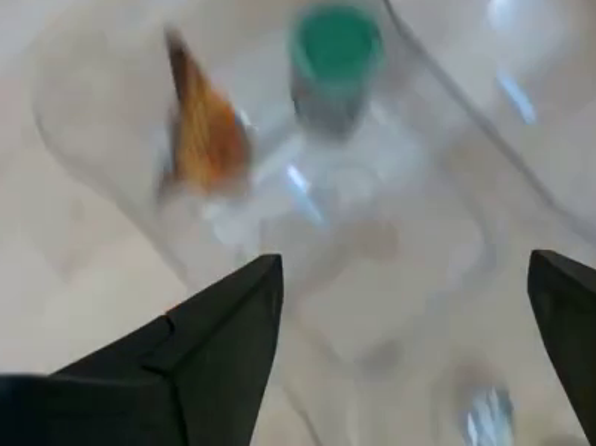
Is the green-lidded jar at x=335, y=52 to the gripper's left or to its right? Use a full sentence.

Measured against the claw, the green-lidded jar at x=335, y=52 lies left.

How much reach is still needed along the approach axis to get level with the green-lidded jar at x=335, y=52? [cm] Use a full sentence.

The remaining forward travel before the fingers are even with the green-lidded jar at x=335, y=52 is 13.9cm.

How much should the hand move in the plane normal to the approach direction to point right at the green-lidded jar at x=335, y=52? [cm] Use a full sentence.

The alignment correction needed for the green-lidded jar at x=335, y=52 in the gripper frame is 2.1cm left and 3.6cm up.

